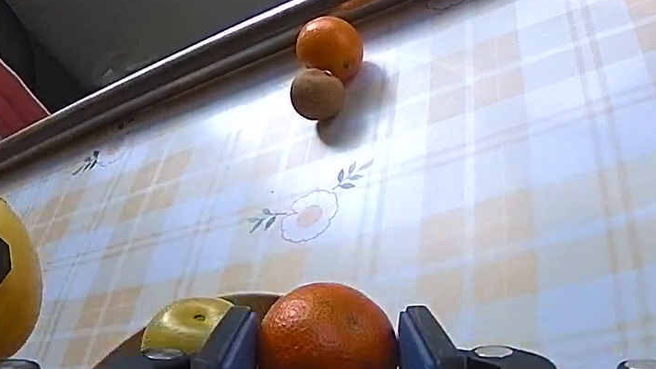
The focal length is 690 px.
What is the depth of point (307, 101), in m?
0.357
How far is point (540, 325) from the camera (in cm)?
21.7
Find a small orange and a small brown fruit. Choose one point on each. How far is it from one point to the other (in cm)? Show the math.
Small orange: pixel (329, 41), depth ≈ 36.8 cm
Small brown fruit: pixel (315, 91), depth ≈ 35.5 cm
Difference across the image ≈ 2.9 cm
Depth difference = 36.8 − 35.5 = 1.3 cm
Straight-line distance = √(difference across the image² + depth difference²) = √(2.9² + 1.3²) = 3.2 cm
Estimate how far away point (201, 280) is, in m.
0.333
